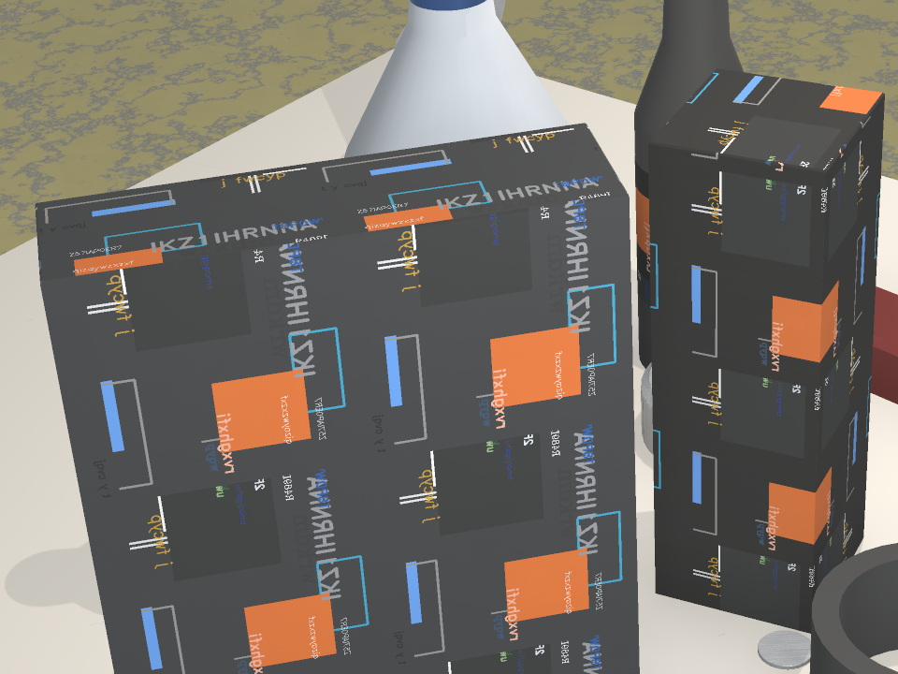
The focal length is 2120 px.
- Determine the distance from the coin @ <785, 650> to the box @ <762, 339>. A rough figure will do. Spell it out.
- six inches
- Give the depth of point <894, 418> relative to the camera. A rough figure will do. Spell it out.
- forty-one inches
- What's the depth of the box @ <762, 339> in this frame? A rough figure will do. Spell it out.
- thirty-three inches
